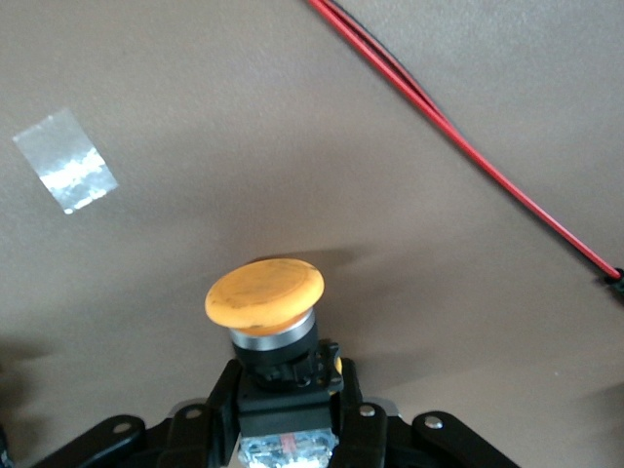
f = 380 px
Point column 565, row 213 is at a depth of 5.3 inches.
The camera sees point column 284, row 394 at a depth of 4.8 inches.
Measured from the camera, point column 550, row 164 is 5.1 inches away.
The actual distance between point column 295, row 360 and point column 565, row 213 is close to 4.2 inches.
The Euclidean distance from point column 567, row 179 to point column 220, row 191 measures 4.8 inches.
